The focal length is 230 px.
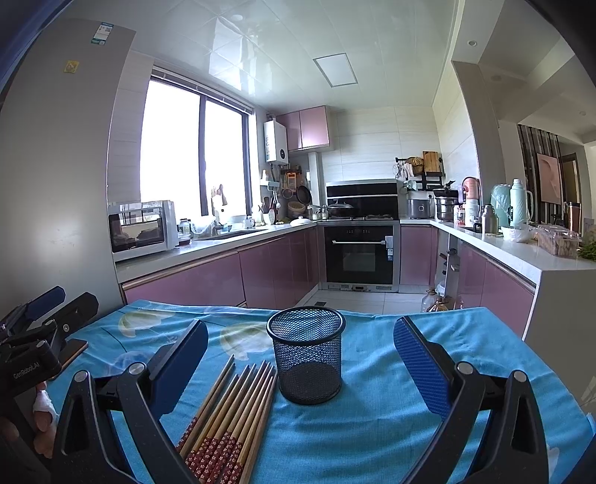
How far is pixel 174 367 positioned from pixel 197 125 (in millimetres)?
2240

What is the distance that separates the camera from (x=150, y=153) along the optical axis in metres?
1.28

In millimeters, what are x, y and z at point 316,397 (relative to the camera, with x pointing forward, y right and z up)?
(234, 20, -164)

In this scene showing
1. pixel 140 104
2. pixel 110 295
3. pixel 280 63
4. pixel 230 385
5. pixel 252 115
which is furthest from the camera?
pixel 252 115

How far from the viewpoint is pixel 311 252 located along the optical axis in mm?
2463

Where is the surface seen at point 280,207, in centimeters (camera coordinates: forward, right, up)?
(279.1, -23.6, 61.9)

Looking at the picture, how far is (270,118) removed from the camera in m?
2.54

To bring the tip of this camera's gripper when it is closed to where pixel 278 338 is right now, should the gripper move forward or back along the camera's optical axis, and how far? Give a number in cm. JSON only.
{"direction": "forward", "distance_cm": 9.7}

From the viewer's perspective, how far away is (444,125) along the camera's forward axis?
1826mm

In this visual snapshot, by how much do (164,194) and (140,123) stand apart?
59.4 centimetres

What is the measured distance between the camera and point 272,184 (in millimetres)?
2589

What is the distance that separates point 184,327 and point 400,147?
2959 millimetres

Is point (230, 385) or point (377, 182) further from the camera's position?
point (377, 182)

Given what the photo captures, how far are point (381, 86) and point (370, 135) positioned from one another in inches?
30.10

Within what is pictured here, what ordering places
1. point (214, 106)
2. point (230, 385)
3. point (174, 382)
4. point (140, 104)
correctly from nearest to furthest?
point (174, 382)
point (230, 385)
point (140, 104)
point (214, 106)

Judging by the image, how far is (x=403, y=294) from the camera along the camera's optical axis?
2.27 meters

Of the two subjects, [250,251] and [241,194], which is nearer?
[250,251]

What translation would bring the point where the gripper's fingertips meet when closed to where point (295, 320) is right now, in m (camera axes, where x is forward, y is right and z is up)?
(0.159, -0.005, -0.045)

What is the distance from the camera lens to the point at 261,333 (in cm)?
41.4

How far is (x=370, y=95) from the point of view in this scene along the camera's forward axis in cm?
209.0

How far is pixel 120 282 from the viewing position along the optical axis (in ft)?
2.06

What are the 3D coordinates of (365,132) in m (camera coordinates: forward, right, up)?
(2.569, 0.856, 1.626)

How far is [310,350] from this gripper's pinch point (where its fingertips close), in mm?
108

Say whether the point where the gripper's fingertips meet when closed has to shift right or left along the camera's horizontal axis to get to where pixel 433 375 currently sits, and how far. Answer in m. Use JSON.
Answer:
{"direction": "right", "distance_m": 0.050}

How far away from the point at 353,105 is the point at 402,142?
0.79 m

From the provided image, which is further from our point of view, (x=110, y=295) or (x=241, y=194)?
(x=241, y=194)

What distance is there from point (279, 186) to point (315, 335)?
2.68 m
